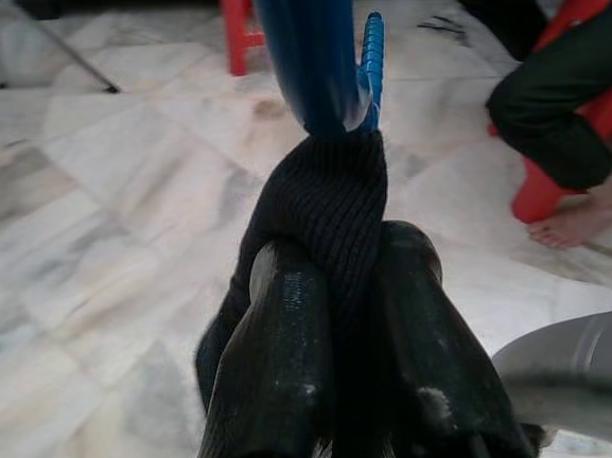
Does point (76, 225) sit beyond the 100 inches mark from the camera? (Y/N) N
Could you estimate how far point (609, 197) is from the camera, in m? around 0.889 meters
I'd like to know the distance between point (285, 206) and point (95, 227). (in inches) around 44.0 inches
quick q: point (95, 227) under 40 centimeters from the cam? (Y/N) N
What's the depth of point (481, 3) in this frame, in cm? around 91.9 centimeters
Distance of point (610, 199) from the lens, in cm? around 89.3 centimeters
